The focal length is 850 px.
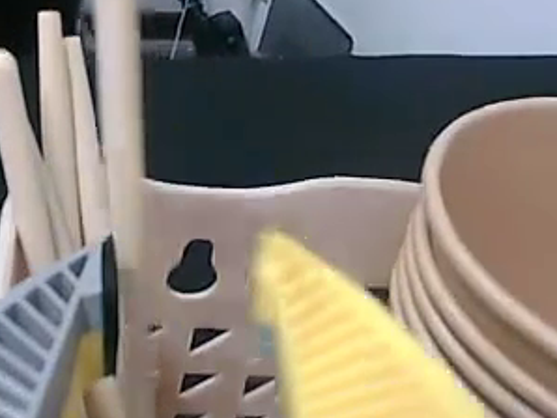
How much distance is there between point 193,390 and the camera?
20.9 cm

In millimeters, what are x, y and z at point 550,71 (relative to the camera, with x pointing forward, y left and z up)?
(603, -183, 95)

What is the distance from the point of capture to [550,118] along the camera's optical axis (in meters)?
0.170

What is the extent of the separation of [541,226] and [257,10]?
151.0cm

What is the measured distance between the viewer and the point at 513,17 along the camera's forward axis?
1025 mm

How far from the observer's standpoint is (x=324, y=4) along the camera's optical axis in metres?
1.397

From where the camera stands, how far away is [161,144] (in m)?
0.446

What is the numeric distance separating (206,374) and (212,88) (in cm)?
31.0

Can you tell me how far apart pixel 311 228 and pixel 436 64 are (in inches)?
16.62

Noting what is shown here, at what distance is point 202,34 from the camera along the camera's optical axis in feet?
5.715

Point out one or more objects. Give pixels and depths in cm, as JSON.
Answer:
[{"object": "basket", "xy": [204, 222], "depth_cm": 17.7}]

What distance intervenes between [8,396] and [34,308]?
19 millimetres

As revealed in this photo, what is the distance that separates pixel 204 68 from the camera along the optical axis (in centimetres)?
51.3

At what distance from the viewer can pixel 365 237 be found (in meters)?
0.186

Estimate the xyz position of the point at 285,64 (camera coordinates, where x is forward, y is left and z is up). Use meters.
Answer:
(0.538, -0.005, 0.091)
